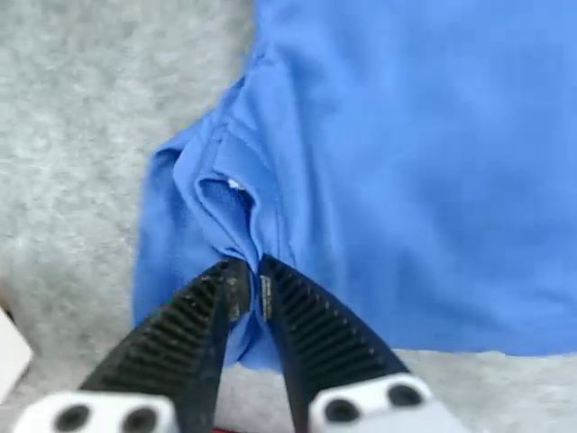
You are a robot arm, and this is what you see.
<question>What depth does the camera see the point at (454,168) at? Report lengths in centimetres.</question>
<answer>About 14.7 centimetres.</answer>
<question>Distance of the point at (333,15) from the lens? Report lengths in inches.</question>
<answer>About 5.0 inches.</answer>
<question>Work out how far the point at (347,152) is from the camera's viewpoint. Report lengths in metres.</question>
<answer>About 0.143 metres.</answer>
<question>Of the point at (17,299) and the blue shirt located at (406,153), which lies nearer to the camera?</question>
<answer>The blue shirt located at (406,153).</answer>
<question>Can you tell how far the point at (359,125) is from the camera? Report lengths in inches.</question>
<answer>About 5.5 inches.</answer>
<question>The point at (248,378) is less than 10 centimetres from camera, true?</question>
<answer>No.</answer>
